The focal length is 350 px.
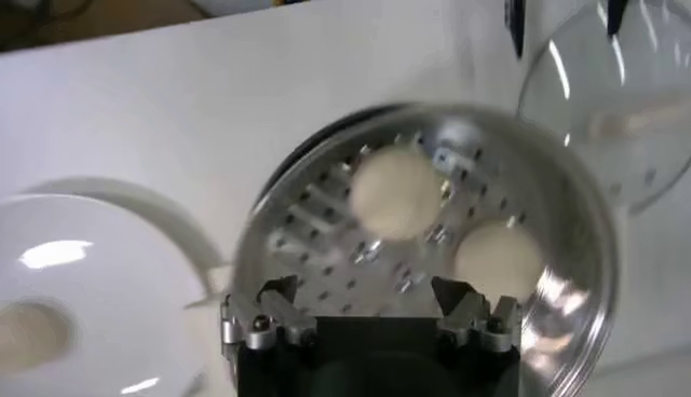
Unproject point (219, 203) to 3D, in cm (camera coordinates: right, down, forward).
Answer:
(-15.8, 0.4, 43.0)

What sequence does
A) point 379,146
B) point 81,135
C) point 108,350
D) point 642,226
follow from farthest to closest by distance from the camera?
1. point 642,226
2. point 108,350
3. point 81,135
4. point 379,146

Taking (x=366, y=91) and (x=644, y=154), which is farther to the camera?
(x=644, y=154)

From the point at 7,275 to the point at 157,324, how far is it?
174mm

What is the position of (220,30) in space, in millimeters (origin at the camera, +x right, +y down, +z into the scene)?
(-142, -187, 387)

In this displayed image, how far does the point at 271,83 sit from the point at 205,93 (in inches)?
2.95

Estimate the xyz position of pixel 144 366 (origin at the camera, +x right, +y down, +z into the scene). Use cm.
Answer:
(-27.1, 21.9, 46.2)

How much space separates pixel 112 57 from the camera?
37.8cm

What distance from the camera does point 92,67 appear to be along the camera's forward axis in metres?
0.38

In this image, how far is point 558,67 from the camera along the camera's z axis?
0.45 meters

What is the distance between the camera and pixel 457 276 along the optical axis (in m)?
0.32

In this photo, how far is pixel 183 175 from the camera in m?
0.42

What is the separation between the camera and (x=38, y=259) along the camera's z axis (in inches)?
16.22

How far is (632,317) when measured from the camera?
56.2 centimetres

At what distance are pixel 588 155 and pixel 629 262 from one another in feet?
0.64

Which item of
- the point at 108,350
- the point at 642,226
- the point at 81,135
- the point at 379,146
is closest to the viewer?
the point at 379,146

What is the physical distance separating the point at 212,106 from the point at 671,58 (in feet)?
1.94

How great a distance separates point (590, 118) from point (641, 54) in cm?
10.1

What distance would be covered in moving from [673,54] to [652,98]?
5.8 centimetres

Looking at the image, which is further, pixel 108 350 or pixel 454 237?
pixel 108 350

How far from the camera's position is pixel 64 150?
39.2 centimetres

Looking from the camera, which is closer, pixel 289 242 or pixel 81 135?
pixel 289 242

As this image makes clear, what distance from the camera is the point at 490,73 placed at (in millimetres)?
439
